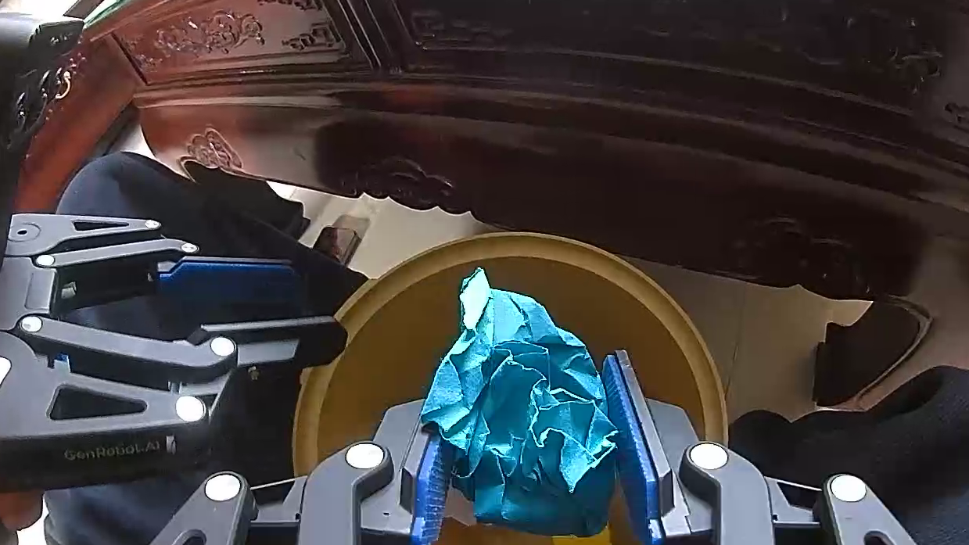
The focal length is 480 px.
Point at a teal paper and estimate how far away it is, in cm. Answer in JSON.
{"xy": [517, 400], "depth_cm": 9.9}
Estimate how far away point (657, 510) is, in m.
0.067
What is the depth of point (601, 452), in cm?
9.0
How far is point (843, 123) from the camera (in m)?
0.205
